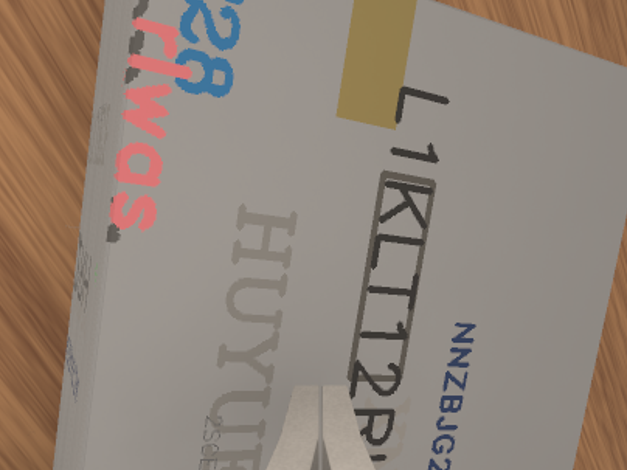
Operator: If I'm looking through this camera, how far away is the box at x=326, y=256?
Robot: Around 15.3 cm
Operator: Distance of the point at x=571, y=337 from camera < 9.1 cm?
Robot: No
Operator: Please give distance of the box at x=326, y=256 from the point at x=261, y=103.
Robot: Around 4.0 cm
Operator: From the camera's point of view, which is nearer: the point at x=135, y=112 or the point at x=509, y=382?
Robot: The point at x=135, y=112
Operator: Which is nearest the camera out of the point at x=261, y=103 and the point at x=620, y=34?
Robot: The point at x=261, y=103
